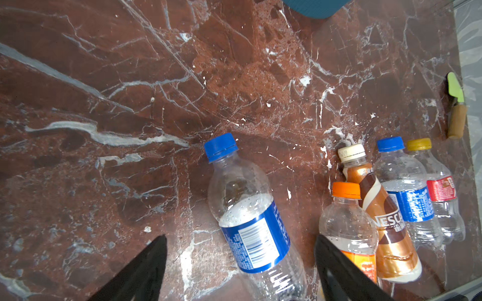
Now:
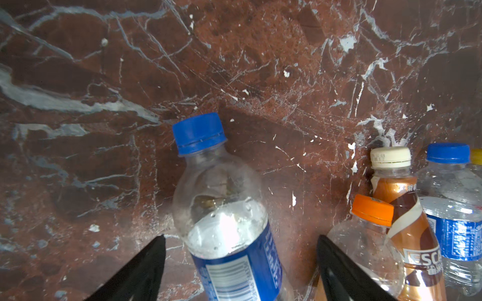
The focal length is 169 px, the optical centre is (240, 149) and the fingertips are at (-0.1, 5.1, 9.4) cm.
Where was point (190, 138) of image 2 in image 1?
[216, 150]
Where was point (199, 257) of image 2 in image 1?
[231, 226]
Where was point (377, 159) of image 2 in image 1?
[342, 155]
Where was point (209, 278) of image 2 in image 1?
[241, 240]
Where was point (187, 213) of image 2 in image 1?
[219, 202]
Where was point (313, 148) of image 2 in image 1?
[296, 153]
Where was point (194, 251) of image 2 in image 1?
[228, 223]
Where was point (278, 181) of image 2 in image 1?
[275, 180]
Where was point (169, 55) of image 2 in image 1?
[192, 102]
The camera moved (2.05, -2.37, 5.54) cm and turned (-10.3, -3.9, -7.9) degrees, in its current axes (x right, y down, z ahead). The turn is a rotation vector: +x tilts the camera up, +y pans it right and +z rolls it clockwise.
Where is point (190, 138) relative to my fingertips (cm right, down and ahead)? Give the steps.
Match in image 1: (216, 150)
Lens distortion: small
With the camera's turn undone = (216, 150) rotated by (10.3, 3.9, 7.9) degrees = (230, 117)
Parallax in x = 230 − 190 = 40 px
Pixels from centre = 230 − 240 = -10 px
Depth = (focal length × move right − pixels from centre × move ahead) ÷ parallax = (169 × 2.05 − (-10) × 5.54) ÷ 40 = (346.45 − (-55.4)) ÷ 40 = 401.85 ÷ 40 = 10.0 cm
Right of the camera = (x − centre x) × depth ÷ focal length = (190 − 240) × 10.0 ÷ 169 = -3.0 cm
Down from the camera = (y − centre y) × depth ÷ focal length = (138 − 149) × 10.0 ÷ 169 = -0.7 cm
From the fingertips = (right, down, depth) − fingertips = (-3.0, -0.7, 10.0) − (-0.1, 5.1, 9.4) = (-2.9, -5.8, 0.6) cm
Between the fingers? no
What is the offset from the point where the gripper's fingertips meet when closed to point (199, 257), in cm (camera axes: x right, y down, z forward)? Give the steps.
Match in image 1: (231, 226)
Lens distortion: small
With the camera's turn undone = (231, 226) rotated by (10.3, 3.9, 7.9) degrees = (235, 191)
Parallax in y = 191 − 257 = -66 px
Pixels from centre = 191 − 149 = 42 px
Depth = (focal length × move down − pixels from centre × move ahead) ÷ parallax = (169 × (-2.37) − 42 × 5.54) ÷ (-66) = (-400.53 − 232.68) ÷ (-66) = -633.21 ÷ (-66) = 9.6 cm
Right of the camera ≈ -2.3 cm
Down from the camera ≈ 5.8 cm
From the fingertips = (right, down, depth) − fingertips = (-2.3, 5.8, 9.6) − (-0.1, 5.1, 9.4) = (-2.2, 0.7, 0.2) cm
Between the fingers? maybe
